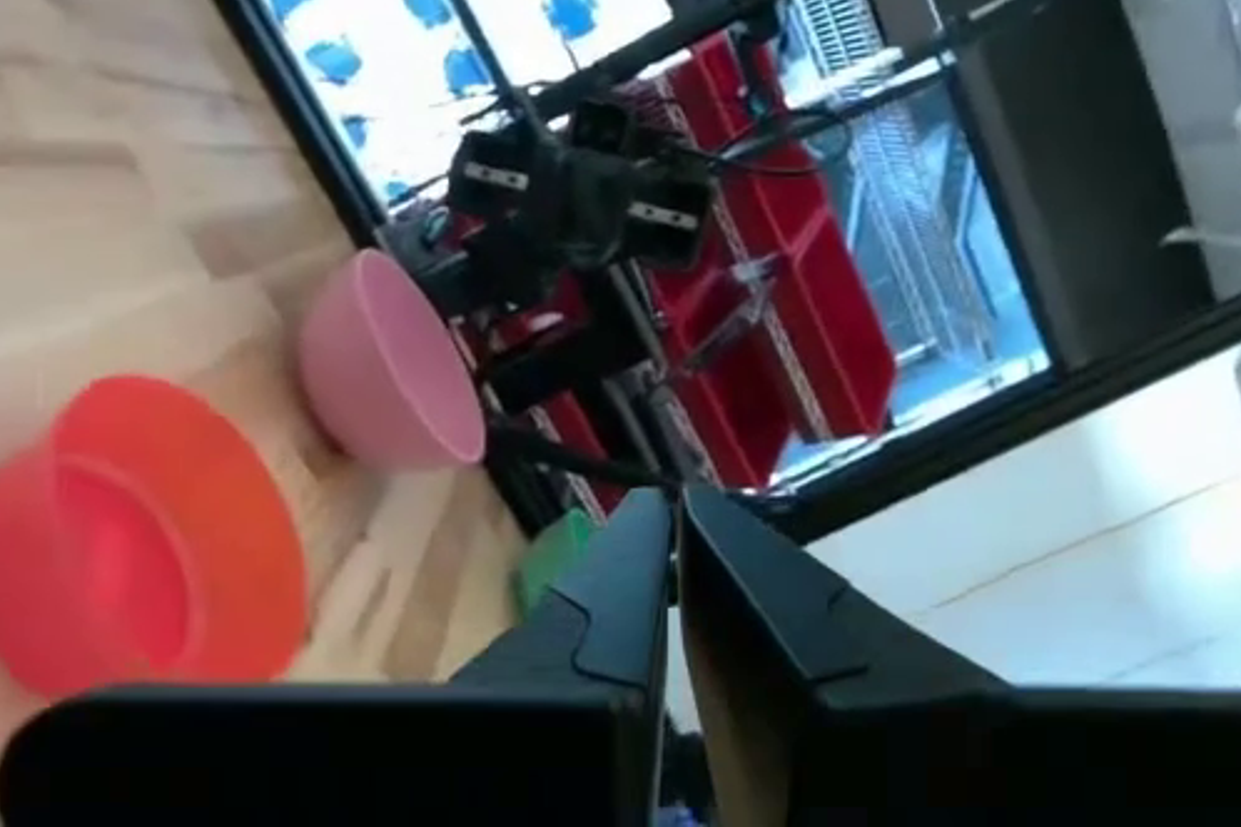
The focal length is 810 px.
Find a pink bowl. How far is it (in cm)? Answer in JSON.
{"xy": [387, 387], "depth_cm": 46.4}
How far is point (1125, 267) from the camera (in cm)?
301.9
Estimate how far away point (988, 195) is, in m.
2.99
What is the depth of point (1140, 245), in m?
3.00
